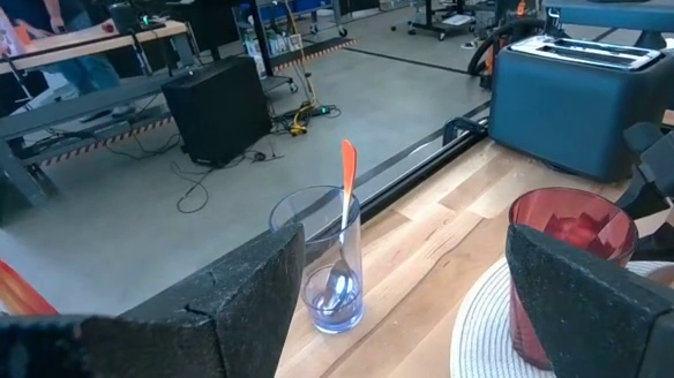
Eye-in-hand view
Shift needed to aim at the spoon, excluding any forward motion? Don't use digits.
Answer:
left four centimetres / down sixteen centimetres
